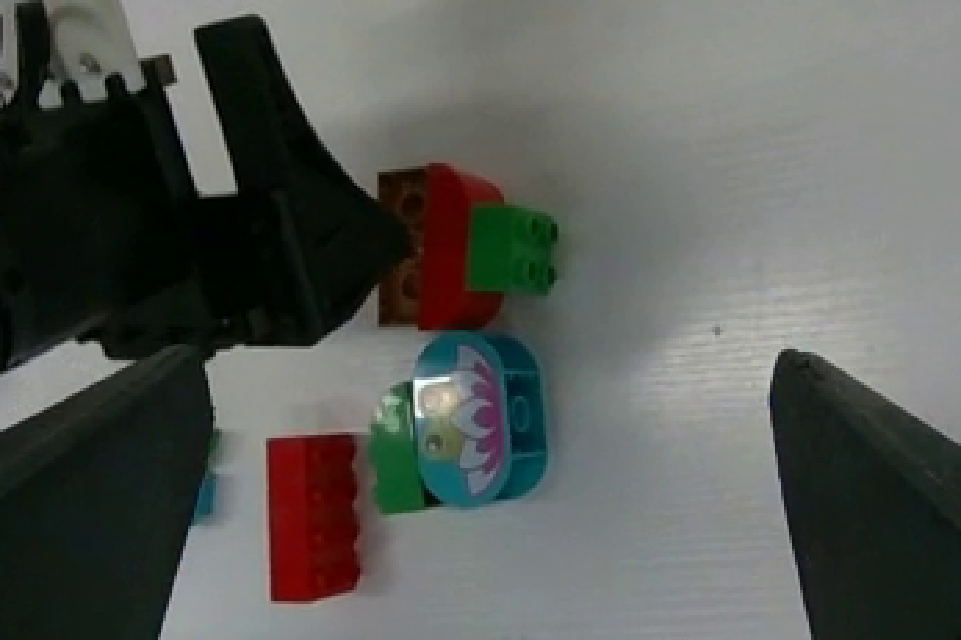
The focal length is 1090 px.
What does the green lego at (513,239) measure across? In centimetres, please. Just the number.
=> 3.2
